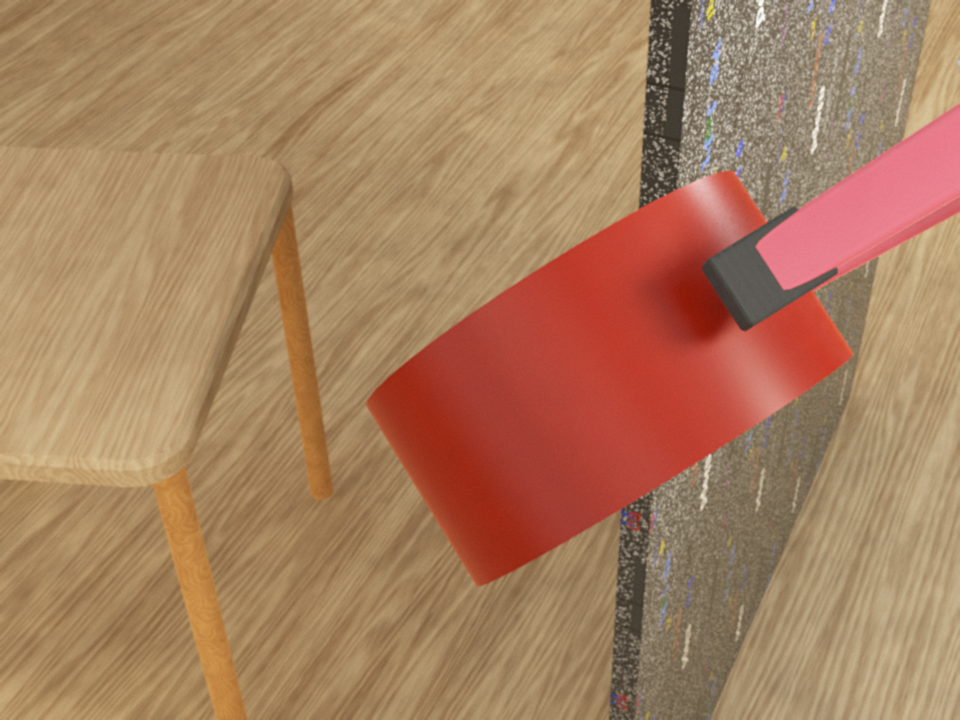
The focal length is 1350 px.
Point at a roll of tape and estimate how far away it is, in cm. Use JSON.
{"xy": [595, 381], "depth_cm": 26.2}
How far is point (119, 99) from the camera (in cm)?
236.1
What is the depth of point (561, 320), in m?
0.263
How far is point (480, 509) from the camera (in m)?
0.278
